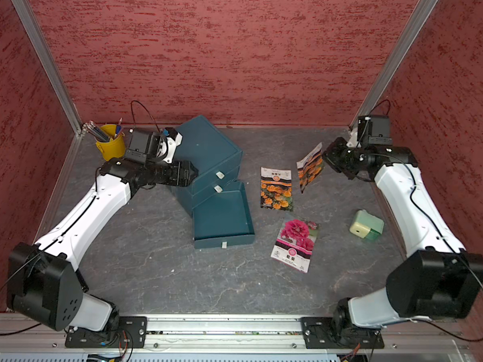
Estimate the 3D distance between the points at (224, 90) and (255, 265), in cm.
63.9
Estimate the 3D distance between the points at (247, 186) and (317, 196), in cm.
24.7
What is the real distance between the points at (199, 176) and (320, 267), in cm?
45.9
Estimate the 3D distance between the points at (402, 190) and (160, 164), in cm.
50.3
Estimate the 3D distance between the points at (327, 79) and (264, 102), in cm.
24.6
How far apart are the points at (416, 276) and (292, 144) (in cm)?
78.9
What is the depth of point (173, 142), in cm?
75.2
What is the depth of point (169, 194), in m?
1.023
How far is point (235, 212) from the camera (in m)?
0.969
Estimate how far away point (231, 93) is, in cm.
113.2
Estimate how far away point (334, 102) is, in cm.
118.5
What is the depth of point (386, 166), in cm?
55.4
